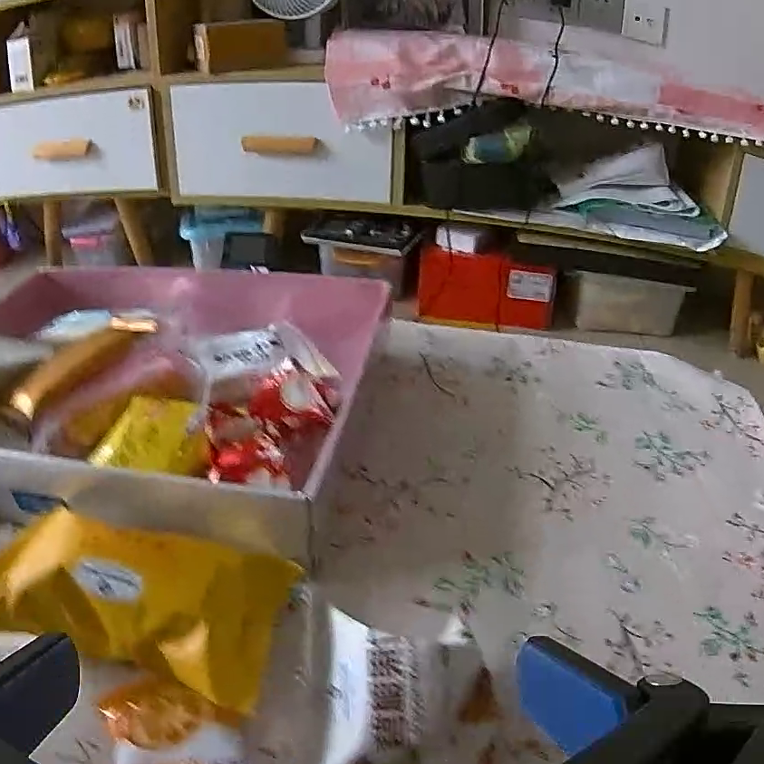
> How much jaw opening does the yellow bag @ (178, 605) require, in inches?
That'd be about 1.9 inches.
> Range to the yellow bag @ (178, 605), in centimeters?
The yellow bag @ (178, 605) sits about 21.7 centimeters away.
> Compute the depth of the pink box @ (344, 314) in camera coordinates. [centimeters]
Maybe 39.9 centimeters.
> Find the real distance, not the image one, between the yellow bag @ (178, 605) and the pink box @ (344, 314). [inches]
Looks like 9.4 inches.
